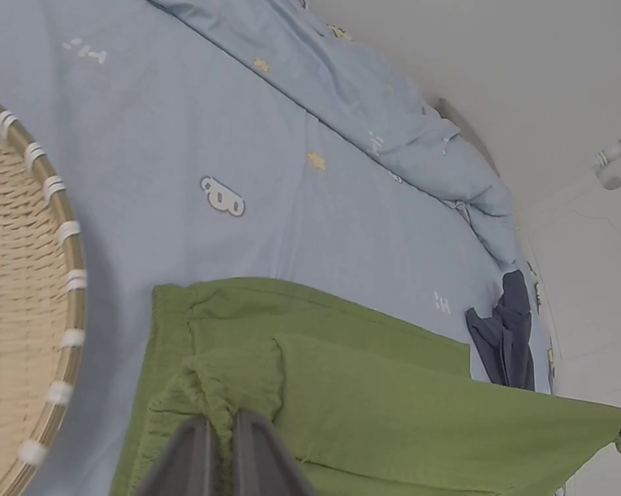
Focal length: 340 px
Input: Work out how much farther the point at (397,139) lies from the camera than the point at (257,145) does. In centimeters, please.
Output: around 22.7 cm
Input: Distance, the point at (66,375) to the point at (397,139)? In centimeters, please.
Output: around 63.2 cm
Input: is the point at (286,160) closer than 60 cm to the camera
Write 1 for yes and 0 for no.
Output: 1
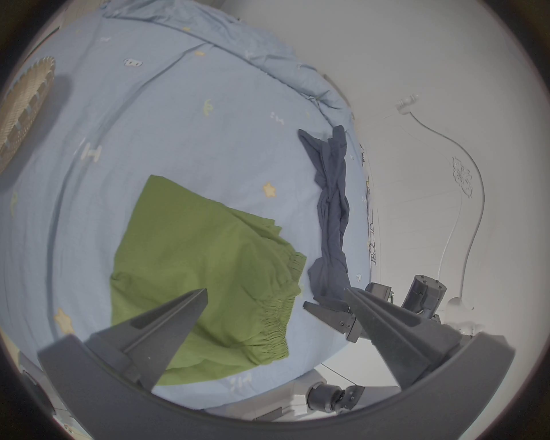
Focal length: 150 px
Input: Distance, the point at (157,105) to the point at (194,117)? In centimeters, please.
Output: around 7.8 cm
Input: is the point at (370,178) closer than 200 cm to the camera
Write 1 for yes and 0 for no.
Output: 1
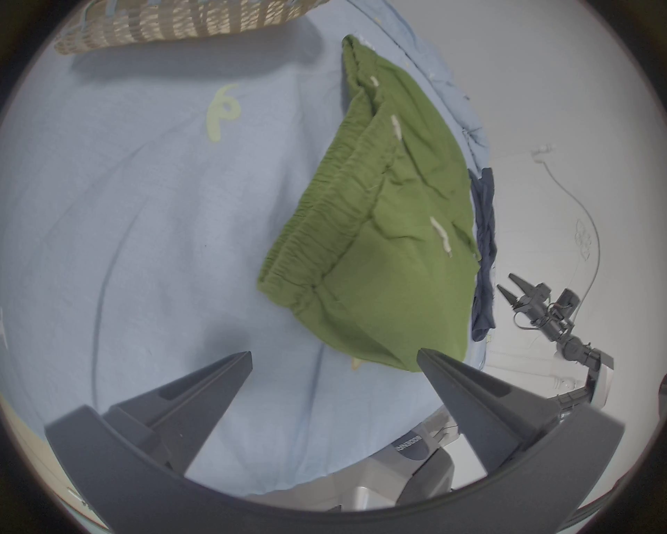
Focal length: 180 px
Input: Distance, the point at (298,425) to the point at (237,375)? In centimeters, please.
Output: around 8.3 cm
Input: is the point at (483,165) closer than 30 cm to the camera
Write 1 for yes and 0 for no.
Output: 0
